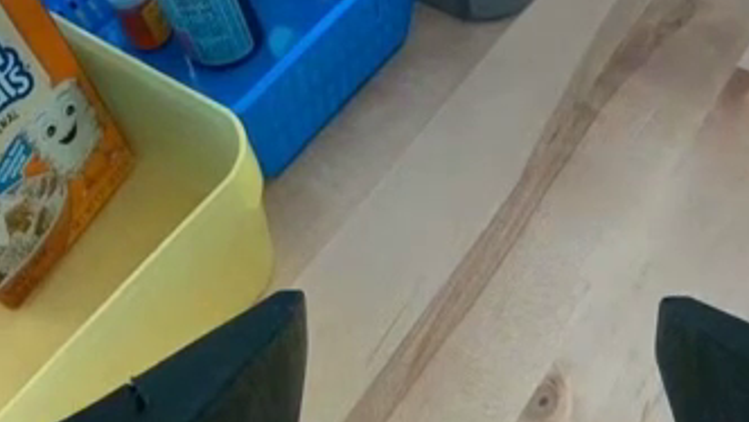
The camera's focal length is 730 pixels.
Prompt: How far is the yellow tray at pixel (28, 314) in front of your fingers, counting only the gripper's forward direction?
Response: 12.7 centimeters

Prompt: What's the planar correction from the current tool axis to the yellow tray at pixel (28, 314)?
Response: Left: 14.6 centimeters, down: 7.0 centimeters

